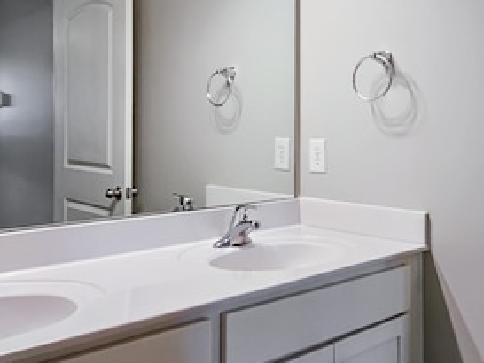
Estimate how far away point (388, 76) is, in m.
1.746
